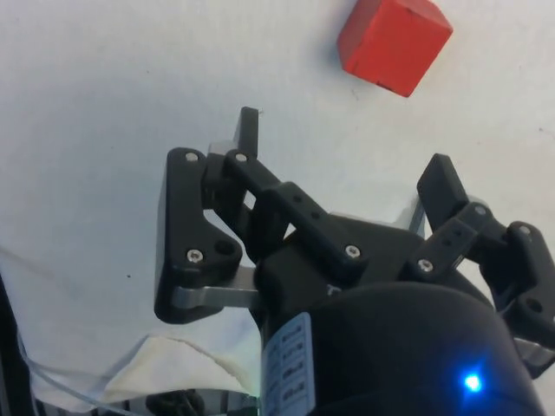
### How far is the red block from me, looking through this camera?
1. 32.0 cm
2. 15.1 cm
1

